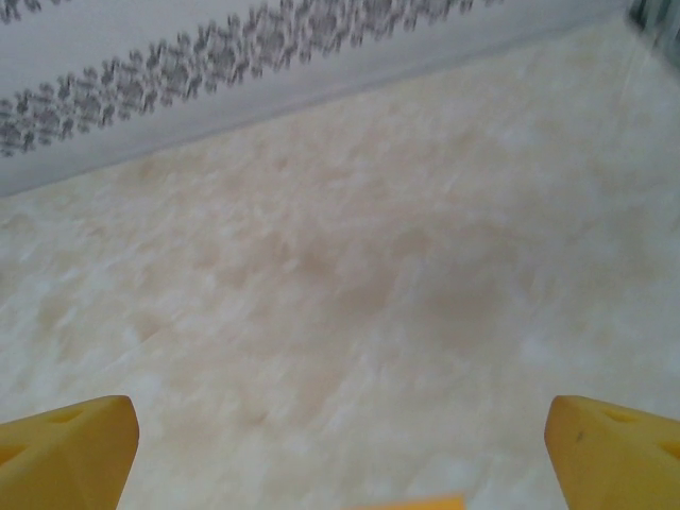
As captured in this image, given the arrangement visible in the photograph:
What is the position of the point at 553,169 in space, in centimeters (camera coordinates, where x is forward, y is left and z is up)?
(34.6, -17.7, 7.5)

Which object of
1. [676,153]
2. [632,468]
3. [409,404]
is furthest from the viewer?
[676,153]

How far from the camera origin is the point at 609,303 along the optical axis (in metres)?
0.277

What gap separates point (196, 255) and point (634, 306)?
0.362m

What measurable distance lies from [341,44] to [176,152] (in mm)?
234

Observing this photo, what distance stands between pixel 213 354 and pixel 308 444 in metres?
0.112

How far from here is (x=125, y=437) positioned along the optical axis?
90mm

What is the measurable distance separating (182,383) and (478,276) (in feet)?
0.812

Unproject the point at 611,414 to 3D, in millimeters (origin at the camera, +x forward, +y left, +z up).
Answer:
(79, -52, -30)

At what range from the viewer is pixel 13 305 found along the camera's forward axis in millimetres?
444

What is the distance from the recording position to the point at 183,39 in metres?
0.444

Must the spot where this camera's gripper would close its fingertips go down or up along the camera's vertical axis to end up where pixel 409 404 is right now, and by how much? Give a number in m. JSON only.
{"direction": "down", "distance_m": 0.061}

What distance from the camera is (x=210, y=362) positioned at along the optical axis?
1.107 feet

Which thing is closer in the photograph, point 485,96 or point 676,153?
point 676,153

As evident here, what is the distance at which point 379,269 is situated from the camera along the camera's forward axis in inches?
13.42

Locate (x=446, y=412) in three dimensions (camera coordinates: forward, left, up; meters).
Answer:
(0.268, -0.069, -0.099)

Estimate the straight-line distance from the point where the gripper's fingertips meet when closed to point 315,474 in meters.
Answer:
0.206

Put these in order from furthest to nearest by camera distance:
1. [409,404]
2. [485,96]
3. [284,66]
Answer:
[284,66] → [485,96] → [409,404]

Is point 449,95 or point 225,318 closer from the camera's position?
point 225,318

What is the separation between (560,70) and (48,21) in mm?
516

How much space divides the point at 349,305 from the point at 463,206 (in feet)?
0.419

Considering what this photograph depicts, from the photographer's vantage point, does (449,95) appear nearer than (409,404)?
No

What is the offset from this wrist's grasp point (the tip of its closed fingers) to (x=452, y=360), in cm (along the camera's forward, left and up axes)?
(19.2, -7.6, -3.4)

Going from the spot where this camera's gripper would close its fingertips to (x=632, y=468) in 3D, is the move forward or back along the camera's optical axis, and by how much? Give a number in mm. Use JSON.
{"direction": "back", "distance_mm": 25}

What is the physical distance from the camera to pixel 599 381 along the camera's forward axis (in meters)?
0.253

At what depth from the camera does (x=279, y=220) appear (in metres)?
0.400

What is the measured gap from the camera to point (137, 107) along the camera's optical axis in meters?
0.505
